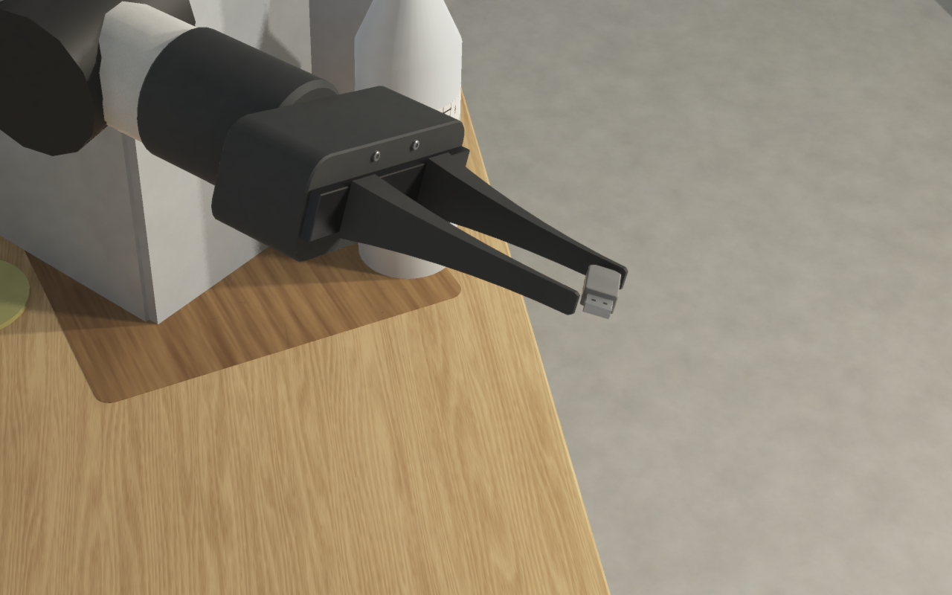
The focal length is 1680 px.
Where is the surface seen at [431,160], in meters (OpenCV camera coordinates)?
(-0.022, -0.066, 0.811)

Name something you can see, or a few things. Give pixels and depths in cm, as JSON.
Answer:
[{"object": "plug", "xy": [600, 291], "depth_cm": 74.2}]

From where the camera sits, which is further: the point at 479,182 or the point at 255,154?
the point at 479,182

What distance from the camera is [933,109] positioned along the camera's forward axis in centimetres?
307.6

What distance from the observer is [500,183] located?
286.4 centimetres

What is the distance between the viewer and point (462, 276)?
1.281 meters

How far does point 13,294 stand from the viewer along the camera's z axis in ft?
4.079

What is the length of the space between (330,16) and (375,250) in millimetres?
236

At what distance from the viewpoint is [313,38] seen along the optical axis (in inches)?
55.47

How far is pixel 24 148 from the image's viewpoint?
1.210 metres

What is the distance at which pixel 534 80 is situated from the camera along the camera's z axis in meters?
3.111

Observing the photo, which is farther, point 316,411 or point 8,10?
point 316,411

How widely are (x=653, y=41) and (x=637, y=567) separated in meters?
1.322

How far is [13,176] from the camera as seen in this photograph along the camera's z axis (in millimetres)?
1242

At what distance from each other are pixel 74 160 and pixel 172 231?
0.084 m

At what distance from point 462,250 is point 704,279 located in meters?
1.971

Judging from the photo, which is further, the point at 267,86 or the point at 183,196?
the point at 183,196

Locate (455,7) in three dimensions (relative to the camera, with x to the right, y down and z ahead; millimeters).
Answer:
(-40, -569, 3302)
